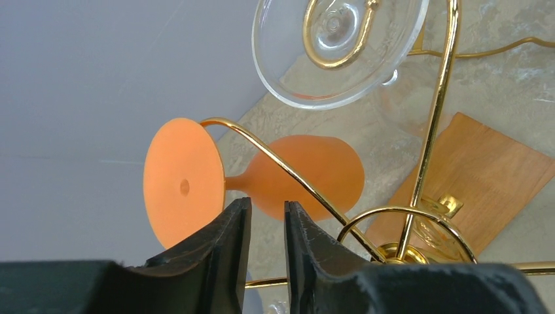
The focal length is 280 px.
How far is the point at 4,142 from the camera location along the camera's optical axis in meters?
0.38

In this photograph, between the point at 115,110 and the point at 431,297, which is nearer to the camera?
the point at 431,297

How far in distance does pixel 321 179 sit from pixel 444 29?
1.061ft

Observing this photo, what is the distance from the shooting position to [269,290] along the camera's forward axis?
52.9cm

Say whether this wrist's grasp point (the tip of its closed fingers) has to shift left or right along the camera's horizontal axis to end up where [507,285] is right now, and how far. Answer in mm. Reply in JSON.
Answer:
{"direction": "right", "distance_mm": 33}

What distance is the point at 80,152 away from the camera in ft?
1.51

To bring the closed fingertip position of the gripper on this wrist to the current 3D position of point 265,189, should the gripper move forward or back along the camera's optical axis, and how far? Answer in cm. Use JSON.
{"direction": "forward", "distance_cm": 5.5}

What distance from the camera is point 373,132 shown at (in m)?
0.44

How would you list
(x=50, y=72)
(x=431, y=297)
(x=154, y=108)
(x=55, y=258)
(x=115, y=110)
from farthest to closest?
1. (x=154, y=108)
2. (x=115, y=110)
3. (x=55, y=258)
4. (x=50, y=72)
5. (x=431, y=297)

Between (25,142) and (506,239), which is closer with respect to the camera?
(506,239)

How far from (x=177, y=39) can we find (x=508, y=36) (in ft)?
1.40

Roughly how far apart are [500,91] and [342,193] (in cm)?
27.9

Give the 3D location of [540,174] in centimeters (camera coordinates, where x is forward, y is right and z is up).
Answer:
(31.4, 29.3, -1.9)

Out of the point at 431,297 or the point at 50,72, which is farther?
the point at 50,72

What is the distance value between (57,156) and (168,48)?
255 mm

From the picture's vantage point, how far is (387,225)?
15.95 inches

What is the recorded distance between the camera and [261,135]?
1.830ft

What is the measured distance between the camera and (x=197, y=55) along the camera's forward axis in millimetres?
411

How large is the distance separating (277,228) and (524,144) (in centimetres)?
38.1

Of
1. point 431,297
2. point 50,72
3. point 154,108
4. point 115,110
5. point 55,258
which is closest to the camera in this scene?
point 431,297

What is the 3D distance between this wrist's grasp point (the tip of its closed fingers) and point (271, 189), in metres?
0.06

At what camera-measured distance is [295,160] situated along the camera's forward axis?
0.22 metres

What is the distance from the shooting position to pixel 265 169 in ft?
0.68

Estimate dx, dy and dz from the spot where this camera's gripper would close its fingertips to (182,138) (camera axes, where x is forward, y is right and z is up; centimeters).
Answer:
(0.9, -4.7, 3.5)

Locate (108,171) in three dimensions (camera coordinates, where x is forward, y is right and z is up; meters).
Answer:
(0.500, -0.307, -0.024)

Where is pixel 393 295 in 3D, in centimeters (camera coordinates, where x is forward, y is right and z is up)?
(3.1, 1.2, -1.5)

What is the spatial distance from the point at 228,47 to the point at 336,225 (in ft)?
1.07
